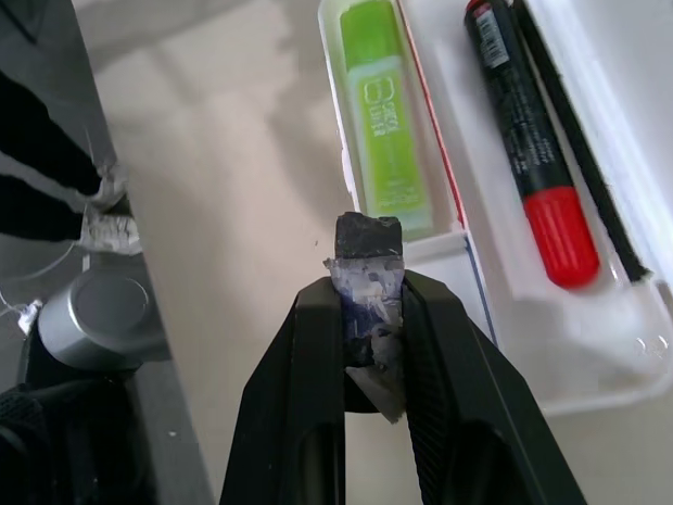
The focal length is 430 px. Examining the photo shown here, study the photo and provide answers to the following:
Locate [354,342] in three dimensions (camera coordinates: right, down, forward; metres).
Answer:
(0.004, 0.018, 0.085)

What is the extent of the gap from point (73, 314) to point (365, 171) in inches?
10.91

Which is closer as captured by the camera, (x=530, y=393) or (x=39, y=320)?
(x=530, y=393)

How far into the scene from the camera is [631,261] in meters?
0.151

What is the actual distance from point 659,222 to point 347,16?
152 mm

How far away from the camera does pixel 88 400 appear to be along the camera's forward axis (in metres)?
0.318

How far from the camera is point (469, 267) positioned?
16.9 centimetres

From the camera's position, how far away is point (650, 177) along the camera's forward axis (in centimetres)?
15.1

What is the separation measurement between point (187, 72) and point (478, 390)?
9.69 inches

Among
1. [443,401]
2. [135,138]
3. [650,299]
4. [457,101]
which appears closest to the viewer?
[443,401]

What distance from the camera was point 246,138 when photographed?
0.727 ft

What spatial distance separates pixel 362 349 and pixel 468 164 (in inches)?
4.97

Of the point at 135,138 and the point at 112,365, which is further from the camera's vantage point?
the point at 112,365

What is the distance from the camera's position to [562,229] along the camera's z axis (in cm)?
14.9

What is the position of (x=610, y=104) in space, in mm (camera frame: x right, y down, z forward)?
(105, -56, 164)

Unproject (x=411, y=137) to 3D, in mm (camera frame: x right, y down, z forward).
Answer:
(31, -47, 174)

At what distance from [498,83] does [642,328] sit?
10.5 centimetres

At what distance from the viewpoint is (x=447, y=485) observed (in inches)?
2.58

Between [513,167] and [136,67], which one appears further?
[136,67]

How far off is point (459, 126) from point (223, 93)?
5.06 inches

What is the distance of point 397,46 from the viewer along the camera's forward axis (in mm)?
188

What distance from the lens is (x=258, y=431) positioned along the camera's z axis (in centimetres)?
6.1

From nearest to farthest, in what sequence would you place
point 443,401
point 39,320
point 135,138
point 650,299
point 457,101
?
point 443,401 → point 650,299 → point 457,101 → point 135,138 → point 39,320
